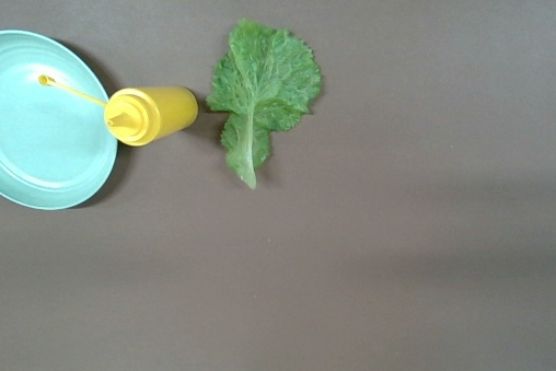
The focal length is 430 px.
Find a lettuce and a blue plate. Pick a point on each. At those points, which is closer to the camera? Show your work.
Lettuce: pixel (266, 82), depth ≈ 45.4 cm
Blue plate: pixel (35, 140), depth ≈ 50.7 cm
Compare the depths: 45.4 < 50.7
Answer: lettuce
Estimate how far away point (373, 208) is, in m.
0.52
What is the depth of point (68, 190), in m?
0.52
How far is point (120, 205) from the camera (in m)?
0.53
